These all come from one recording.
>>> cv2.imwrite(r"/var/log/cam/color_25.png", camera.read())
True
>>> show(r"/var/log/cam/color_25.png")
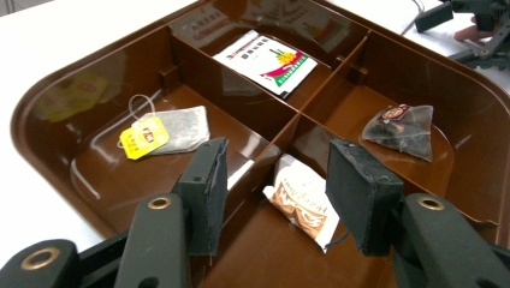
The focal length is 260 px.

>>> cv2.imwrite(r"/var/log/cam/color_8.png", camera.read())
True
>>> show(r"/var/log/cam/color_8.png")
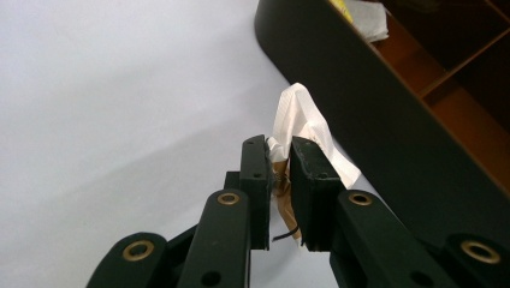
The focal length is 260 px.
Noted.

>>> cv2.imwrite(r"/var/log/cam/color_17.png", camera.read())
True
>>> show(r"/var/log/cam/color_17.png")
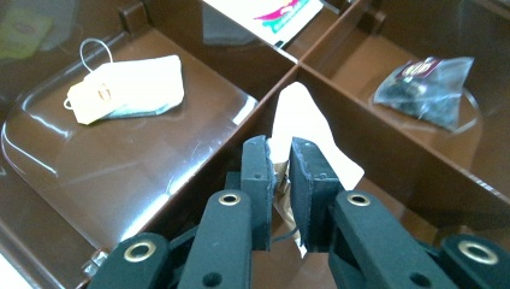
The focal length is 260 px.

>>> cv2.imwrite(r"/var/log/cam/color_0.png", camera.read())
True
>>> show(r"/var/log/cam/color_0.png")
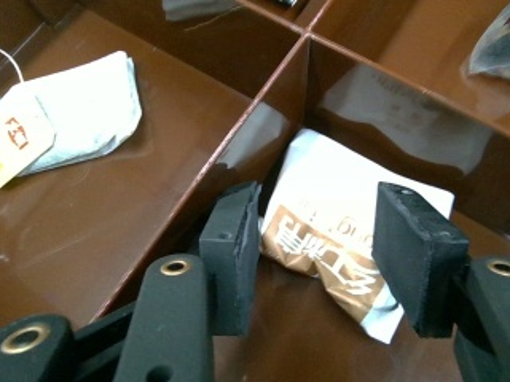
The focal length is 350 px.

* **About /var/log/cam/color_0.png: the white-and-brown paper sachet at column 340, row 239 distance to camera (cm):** 10.7
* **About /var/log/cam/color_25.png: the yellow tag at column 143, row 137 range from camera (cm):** 19.6
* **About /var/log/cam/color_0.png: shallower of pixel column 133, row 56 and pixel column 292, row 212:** pixel column 292, row 212
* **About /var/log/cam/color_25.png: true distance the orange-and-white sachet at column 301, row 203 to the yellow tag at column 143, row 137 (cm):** 12.5
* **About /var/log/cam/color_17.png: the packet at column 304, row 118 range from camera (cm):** 10.6
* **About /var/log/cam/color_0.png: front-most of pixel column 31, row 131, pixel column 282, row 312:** pixel column 282, row 312
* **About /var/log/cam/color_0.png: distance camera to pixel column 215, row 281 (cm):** 6.8
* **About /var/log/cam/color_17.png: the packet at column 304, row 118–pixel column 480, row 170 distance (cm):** 13.5
